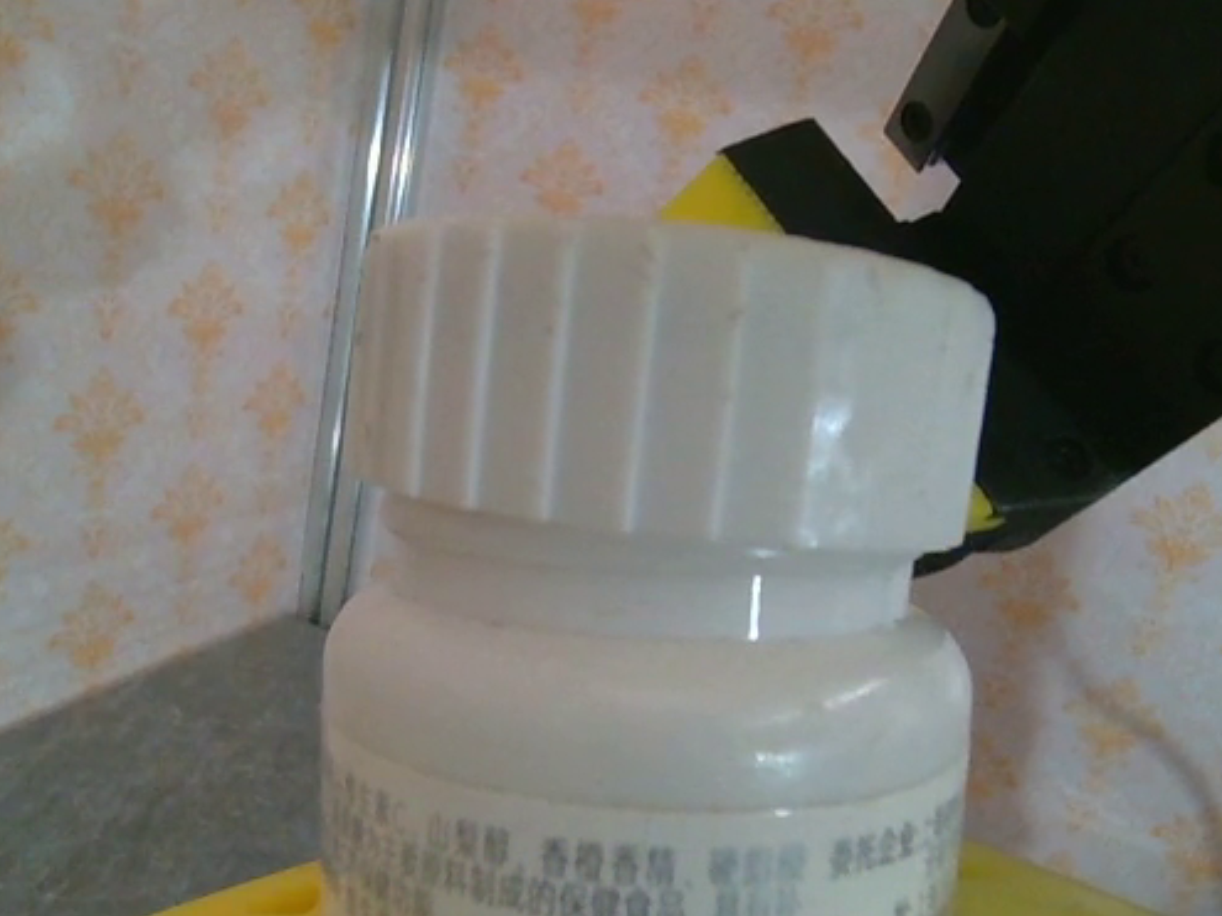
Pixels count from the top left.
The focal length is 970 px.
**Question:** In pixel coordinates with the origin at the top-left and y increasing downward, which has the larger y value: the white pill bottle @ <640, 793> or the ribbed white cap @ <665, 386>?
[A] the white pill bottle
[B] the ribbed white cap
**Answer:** A

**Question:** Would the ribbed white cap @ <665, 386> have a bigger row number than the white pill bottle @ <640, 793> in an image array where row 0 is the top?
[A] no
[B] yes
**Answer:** A

